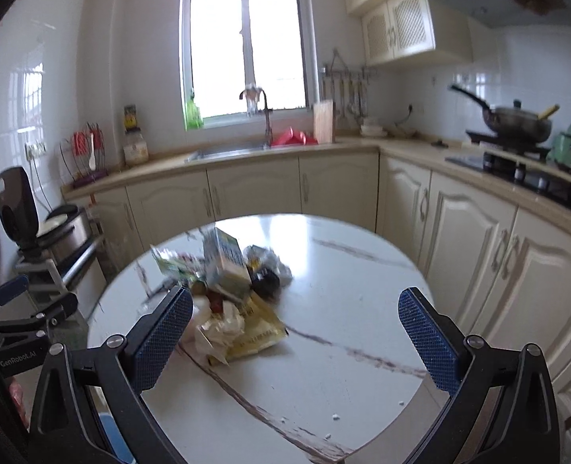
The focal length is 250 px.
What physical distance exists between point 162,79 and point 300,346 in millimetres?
1679

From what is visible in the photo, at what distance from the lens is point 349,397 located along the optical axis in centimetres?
20.0

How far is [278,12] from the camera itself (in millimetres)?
1273

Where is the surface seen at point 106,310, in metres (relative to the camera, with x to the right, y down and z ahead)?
(-0.307, 0.137, 0.327)

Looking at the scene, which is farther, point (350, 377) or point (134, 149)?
point (134, 149)

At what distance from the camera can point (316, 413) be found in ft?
0.62

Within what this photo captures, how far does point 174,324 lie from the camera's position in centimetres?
9.0

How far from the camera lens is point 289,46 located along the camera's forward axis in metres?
1.40

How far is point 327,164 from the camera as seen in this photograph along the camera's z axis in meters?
1.12

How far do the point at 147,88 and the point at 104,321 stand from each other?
1.53 m

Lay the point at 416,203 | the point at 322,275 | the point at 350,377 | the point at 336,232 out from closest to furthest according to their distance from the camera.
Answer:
the point at 350,377 < the point at 322,275 < the point at 336,232 < the point at 416,203

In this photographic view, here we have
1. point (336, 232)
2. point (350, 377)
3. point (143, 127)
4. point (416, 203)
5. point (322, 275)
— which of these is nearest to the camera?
point (350, 377)

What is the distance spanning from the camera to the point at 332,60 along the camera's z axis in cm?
137.9

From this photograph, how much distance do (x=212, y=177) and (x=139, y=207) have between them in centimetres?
39.8

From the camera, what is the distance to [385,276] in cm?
36.8

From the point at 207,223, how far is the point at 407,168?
940 mm

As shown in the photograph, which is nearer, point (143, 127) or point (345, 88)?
point (143, 127)

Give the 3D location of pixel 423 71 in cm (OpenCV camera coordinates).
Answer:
(93.8, -108.5, 122.6)

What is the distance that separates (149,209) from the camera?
104.6cm

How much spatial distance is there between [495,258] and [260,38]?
1.84m

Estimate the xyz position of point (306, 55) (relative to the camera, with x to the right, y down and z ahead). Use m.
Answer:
(0.139, -1.241, 1.413)

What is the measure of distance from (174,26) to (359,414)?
77.25 inches

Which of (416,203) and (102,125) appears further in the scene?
(102,125)
